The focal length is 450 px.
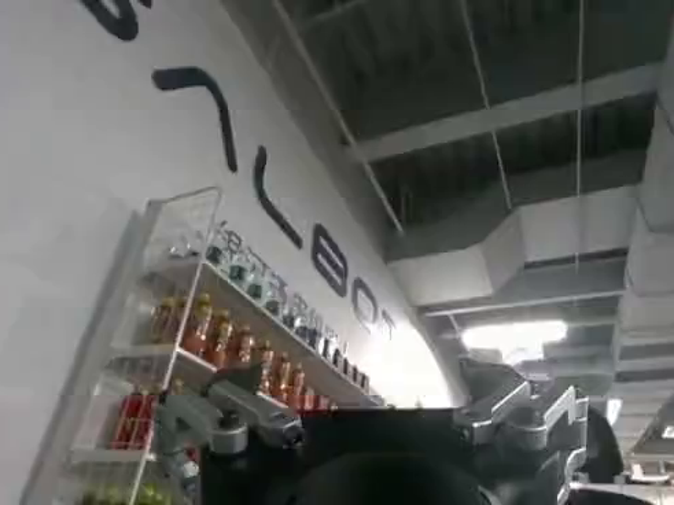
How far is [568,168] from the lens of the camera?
2974 mm

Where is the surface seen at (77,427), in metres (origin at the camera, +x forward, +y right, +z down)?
(0.989, -0.591, 0.398)

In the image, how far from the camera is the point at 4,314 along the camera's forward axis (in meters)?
0.924

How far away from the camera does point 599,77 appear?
227.6 centimetres

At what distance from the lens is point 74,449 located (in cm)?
97.5

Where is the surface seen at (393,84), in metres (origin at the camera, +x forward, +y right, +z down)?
(2.904, 0.365, -1.093)

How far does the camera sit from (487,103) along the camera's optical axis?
2.500 metres

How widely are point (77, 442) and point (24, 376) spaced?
0.191m

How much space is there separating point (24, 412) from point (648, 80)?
9.386 ft

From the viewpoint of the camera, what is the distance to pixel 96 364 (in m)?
1.074

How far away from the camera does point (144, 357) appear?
108.5cm

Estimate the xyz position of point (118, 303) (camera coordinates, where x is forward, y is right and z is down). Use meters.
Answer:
(1.161, -0.579, 0.137)

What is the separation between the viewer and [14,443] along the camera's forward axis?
884 millimetres

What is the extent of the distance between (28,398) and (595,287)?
352.4 centimetres

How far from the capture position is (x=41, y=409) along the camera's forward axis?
3.109 feet

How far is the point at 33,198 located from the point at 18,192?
3.5cm
